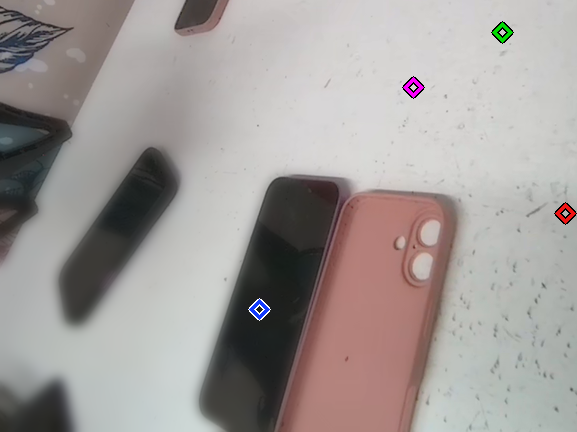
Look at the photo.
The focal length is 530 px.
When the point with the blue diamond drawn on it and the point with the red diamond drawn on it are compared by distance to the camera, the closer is the point with the red diamond drawn on it.
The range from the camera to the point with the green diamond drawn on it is 30.3 centimetres.
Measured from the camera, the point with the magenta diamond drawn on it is 33.8 centimetres away.
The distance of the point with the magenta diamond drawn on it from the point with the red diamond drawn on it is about 12.9 centimetres.
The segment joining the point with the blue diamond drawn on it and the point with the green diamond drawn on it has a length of 22.0 centimetres.
